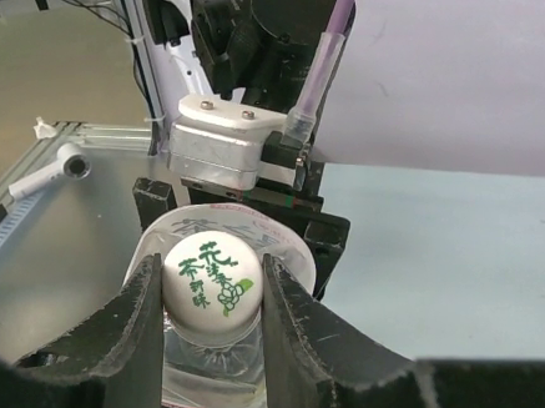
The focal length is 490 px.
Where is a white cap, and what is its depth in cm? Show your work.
Location: (211, 270)
Edge pixels: (212, 231), (212, 346)
Size in pixels = 346 − 231 = 115 px
Real size ≈ 3.1 cm
Distance from the camera = focal length × real size / size in pixels = 490 × 3.1 / 115 = 13.2 cm
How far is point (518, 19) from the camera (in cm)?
68.2
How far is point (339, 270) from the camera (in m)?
0.691
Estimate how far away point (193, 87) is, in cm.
57.9
